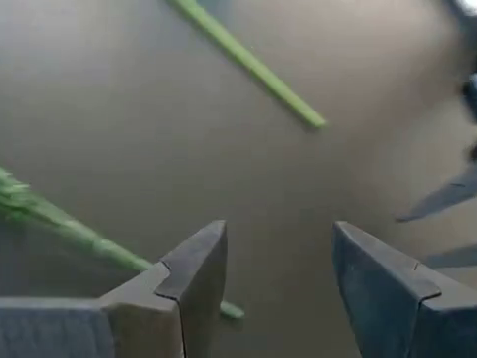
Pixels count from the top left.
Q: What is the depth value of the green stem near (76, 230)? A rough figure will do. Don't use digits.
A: Fourteen centimetres
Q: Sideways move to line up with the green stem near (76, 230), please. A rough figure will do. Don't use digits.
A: Left nine centimetres
